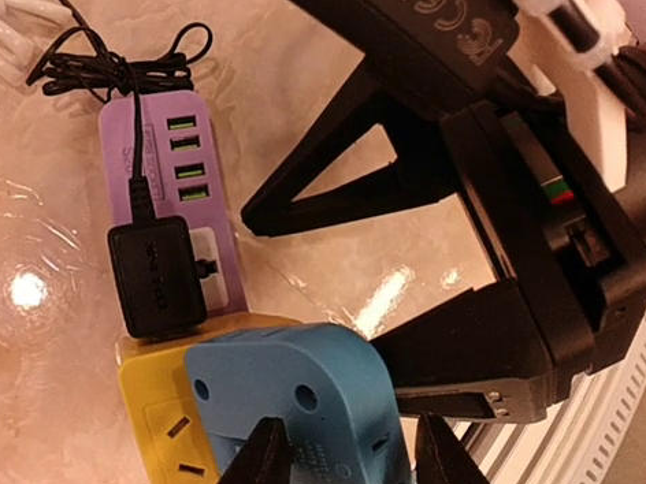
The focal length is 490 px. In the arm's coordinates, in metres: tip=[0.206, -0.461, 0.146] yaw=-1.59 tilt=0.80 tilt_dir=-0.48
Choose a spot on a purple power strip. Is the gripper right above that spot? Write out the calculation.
Purple power strip: at (181, 160)
Where the gripper would land: (350, 435)
Offset right in the picture ≈ -0.029 m
Offset up in the picture ≈ 0.087 m
Picture right, in the arm's axes = (cos(yaw), sin(yaw)) = (cos(-1.59), sin(-1.59)) = (-0.019, -1.000)
Picture up, in the arm's axes = (-sin(yaw), cos(yaw)) = (1.000, -0.019)
Move = offset right × picture right + offset up × picture up = -0.029 × (-0.019, -1.000) + 0.087 × (1.000, -0.019) = (0.088, 0.027) m
New position = tip + move = (0.206, -0.461) + (0.088, 0.027) = (0.294, -0.434) m
Distance to move = √(0.088² + 0.027²) = 0.092 m
Lined up (within 0.02 m)? 0.092 ≥ 0.02, so no
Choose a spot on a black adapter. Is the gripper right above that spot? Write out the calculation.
Black adapter: at (149, 250)
Where the gripper would land: (350, 435)
Offset right in the picture ≈ -0.040 m
Offset up in the picture ≈ 0.045 m
Picture right, in the arm's axes = (cos(yaw), sin(yaw)) = (cos(-1.59), sin(-1.59)) = (-0.019, -1.000)
Picture up, in the arm's axes = (-sin(yaw), cos(yaw)) = (1.000, -0.019)
Move = offset right × picture right + offset up × picture up = -0.040 × (-0.019, -1.000) + 0.045 × (1.000, -0.019) = (0.046, 0.039) m
New position = tip + move = (0.206, -0.461) + (0.046, 0.039) = (0.252, -0.422) m
Distance to move = √(0.046² + 0.039²) = 0.060 m
Lined up (within 0.02 m)? 0.060 ≥ 0.02, so no
